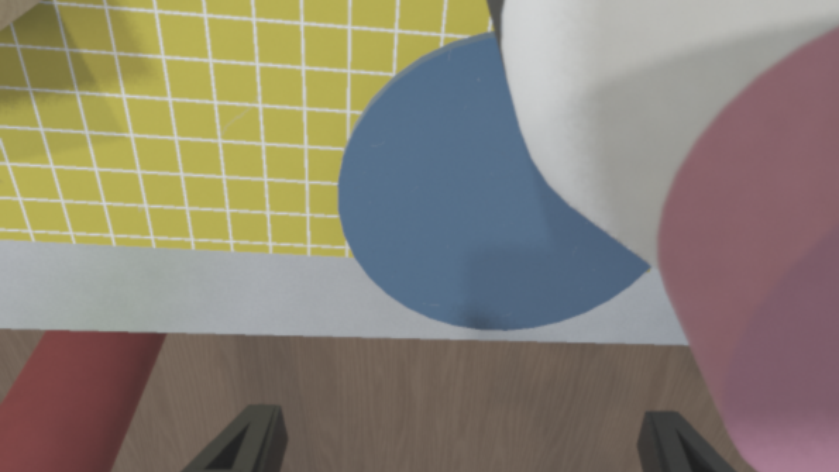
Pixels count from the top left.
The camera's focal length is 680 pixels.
Work out how far left or right pixel <217, 182> is from the claw.
Options: left 0.06m | right 0.06m
left 0.06m
L/R offset to pixel <17, 109> from the tips?
Options: right 0.10m | left 0.10m
left 0.10m
Is the gripper going to be short of the coaster at <468, 203> even after moving 0.2m in the direction it points?
Options: No | Yes
No
What distance is the bottle at <773, 168> from the camera at?
Options: 0.10m | 0.04m | 0.06m | 0.02m
0.04m
